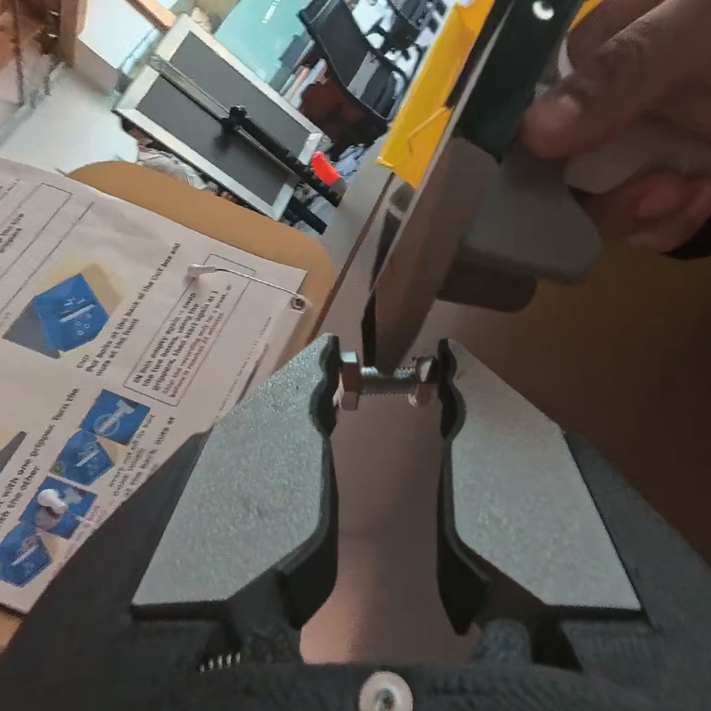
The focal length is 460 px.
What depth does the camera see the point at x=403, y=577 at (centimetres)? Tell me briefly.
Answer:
From where the picture was taken, the point at x=403, y=577 is about 24.7 centimetres away.
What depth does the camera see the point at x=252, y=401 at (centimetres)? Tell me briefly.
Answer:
From where the picture was taken, the point at x=252, y=401 is about 10.4 centimetres away.
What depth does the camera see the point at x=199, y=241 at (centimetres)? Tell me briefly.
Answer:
From where the picture was taken, the point at x=199, y=241 is about 39.2 centimetres away.
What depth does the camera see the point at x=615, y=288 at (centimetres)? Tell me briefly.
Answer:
From where the picture was taken, the point at x=615, y=288 is about 24.0 centimetres away.
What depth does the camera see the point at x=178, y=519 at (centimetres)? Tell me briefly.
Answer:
From where the picture was taken, the point at x=178, y=519 is about 7.6 centimetres away.
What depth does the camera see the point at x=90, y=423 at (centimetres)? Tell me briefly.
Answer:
From where the picture was taken, the point at x=90, y=423 is about 32.4 centimetres away.
